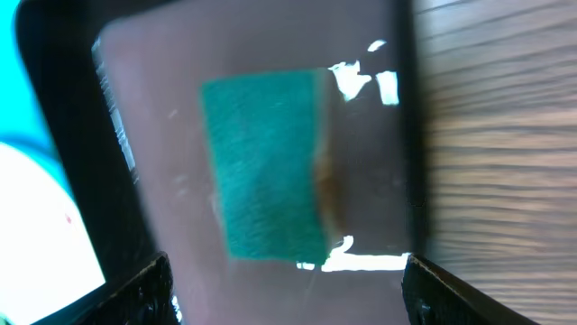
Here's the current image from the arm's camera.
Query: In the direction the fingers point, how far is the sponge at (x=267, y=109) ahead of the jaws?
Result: About 5.1 centimetres, forward only.
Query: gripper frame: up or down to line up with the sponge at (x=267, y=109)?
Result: It's up.
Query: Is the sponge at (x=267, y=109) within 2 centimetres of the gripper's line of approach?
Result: no
